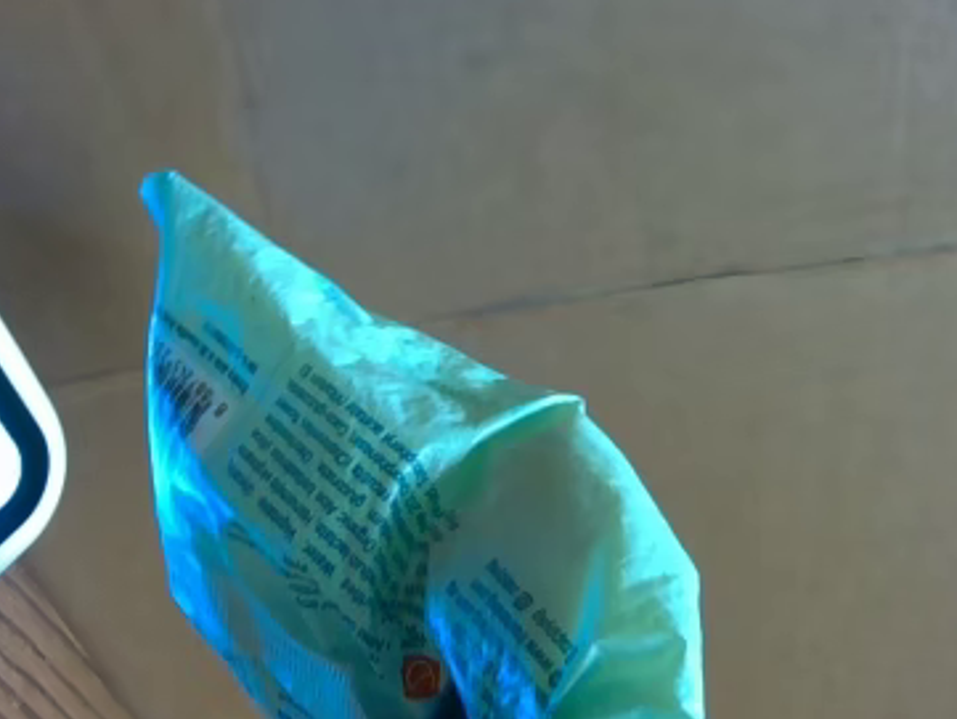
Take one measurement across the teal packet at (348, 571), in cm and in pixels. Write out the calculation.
Physical size ≈ 5.1 cm
Edges: (259, 705), (487, 366)
Size in the image = √((487 - 259)² + (705 - 366)²) = 409 px
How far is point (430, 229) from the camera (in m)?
0.23
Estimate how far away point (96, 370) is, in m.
0.27
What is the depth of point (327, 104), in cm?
21.5
